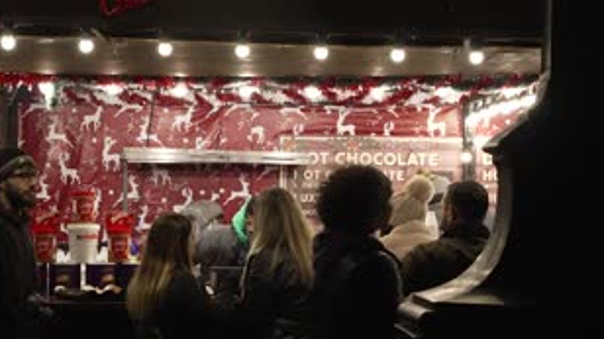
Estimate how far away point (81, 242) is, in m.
5.746
